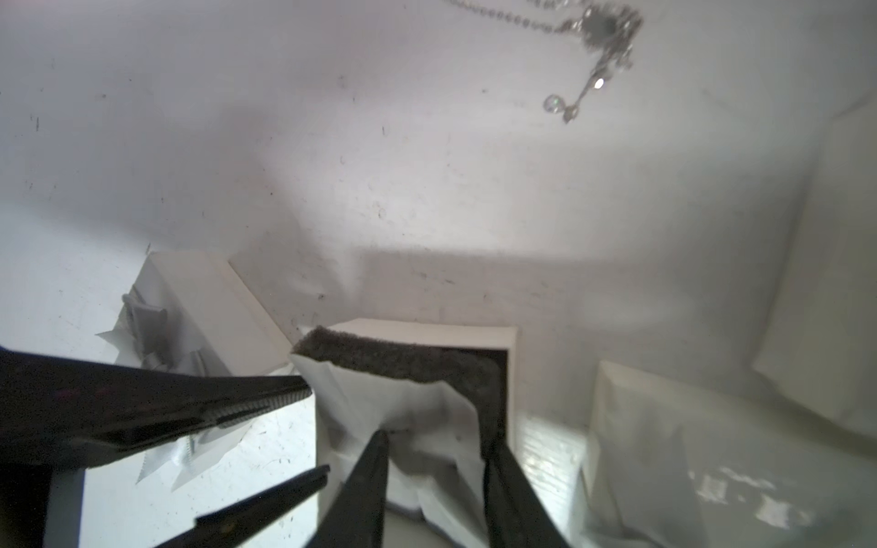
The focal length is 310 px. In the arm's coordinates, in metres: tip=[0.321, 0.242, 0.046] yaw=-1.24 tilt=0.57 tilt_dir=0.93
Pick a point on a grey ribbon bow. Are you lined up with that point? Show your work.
Grey ribbon bow: at (151, 331)
Spot straight below the gripper: (437, 446)
Offset right in the picture ≈ -0.127 m
Offset up in the picture ≈ 0.025 m
Picture right, in the arm's axes = (cos(yaw), sin(yaw)) = (cos(-1.24), sin(-1.24)) = (0.325, -0.946)
Picture up, in the arm's axes = (-sin(yaw), cos(yaw)) = (0.946, 0.325)
Move = offset right * picture right + offset up * picture up = -0.127 * (0.325, -0.946) + 0.025 * (0.946, 0.325) = (-0.018, 0.128) m
Target = tip + move = (0.321, 0.242) + (-0.018, 0.128) = (0.303, 0.370) m
Distance to move = sqrt((-0.018)^2 + 0.128^2) = 0.129 m
Lined up (within 0.02 m)? 0.129 >= 0.02, so no
